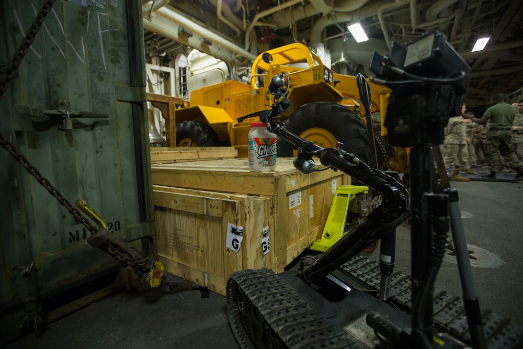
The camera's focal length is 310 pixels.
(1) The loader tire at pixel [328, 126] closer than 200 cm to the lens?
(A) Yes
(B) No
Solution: B
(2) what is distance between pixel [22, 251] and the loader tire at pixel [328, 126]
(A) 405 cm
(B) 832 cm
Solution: A
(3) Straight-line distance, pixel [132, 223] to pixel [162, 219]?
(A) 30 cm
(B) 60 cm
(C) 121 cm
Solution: A
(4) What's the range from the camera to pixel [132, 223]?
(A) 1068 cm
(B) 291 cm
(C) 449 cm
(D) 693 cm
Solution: B
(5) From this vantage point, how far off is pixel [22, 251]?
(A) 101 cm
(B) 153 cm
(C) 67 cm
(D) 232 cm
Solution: D
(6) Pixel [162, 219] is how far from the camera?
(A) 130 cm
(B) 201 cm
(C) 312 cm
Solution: C
